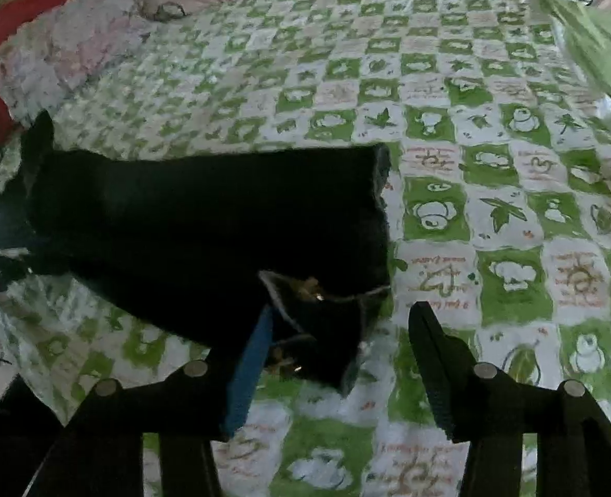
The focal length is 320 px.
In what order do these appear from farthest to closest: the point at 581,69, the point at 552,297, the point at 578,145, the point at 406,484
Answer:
1. the point at 581,69
2. the point at 578,145
3. the point at 552,297
4. the point at 406,484

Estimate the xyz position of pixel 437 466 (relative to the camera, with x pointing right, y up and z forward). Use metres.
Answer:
(0.052, -0.095, 0.104)

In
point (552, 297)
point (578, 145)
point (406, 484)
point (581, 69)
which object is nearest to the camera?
point (406, 484)

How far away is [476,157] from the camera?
194 mm

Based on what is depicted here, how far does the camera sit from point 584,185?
0.156m

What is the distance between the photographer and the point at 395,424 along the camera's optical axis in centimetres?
12.1

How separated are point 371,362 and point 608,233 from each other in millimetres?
167

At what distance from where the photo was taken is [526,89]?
0.211m

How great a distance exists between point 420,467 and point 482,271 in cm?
10.1

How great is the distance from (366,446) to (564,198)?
18.8cm

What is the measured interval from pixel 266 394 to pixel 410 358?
0.233 feet

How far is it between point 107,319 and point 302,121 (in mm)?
227

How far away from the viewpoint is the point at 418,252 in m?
0.164

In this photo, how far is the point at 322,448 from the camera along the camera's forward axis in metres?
0.123

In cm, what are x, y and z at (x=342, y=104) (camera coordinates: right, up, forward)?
(3.1, 12.9, 26.3)

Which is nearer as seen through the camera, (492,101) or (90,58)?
(492,101)

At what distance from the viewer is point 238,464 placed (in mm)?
127

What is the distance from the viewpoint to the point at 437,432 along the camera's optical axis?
11.3cm

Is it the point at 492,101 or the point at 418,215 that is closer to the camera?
the point at 418,215

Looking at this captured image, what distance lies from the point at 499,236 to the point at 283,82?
273 millimetres

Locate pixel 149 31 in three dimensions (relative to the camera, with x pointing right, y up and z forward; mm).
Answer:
(-380, 485, 545)

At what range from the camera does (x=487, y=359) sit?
12.2 cm

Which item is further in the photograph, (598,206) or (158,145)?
(158,145)
